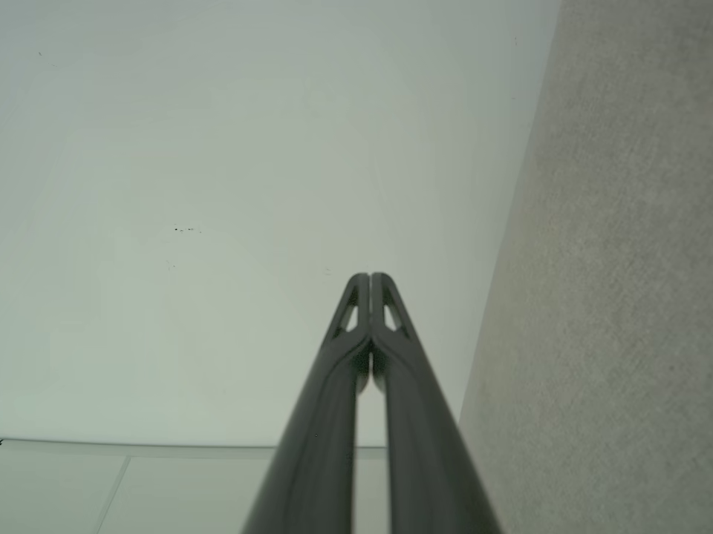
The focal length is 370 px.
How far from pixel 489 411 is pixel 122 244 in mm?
664

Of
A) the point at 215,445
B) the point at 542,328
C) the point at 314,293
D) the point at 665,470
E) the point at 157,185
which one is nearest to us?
the point at 665,470

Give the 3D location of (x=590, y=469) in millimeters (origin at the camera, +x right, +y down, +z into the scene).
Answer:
(151, 131, 225)

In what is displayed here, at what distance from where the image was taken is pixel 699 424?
147mm

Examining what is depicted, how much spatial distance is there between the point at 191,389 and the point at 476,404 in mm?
692

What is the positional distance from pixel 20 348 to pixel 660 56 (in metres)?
1.173

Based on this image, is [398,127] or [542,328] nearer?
[542,328]

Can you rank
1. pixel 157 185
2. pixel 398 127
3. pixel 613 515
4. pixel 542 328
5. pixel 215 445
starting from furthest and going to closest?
pixel 215 445 > pixel 157 185 > pixel 398 127 > pixel 542 328 > pixel 613 515

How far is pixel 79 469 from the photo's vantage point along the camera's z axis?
0.854 metres

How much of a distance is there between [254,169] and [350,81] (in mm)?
203

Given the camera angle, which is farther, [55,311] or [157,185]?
[55,311]

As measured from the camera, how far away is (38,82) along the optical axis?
0.513 metres

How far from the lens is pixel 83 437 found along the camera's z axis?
3.275 feet

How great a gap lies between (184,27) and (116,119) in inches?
6.95

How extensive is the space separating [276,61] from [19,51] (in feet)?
1.199

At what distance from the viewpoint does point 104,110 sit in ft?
1.752

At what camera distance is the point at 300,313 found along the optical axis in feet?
2.445

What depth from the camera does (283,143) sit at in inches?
22.02

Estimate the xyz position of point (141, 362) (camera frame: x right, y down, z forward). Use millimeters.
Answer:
(-491, 218, 832)

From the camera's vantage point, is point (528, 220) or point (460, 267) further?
point (460, 267)

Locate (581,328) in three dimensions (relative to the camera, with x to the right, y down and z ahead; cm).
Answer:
(15.1, 4.2, 23.7)

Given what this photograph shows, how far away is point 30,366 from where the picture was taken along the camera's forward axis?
860mm

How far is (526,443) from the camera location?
1.062ft
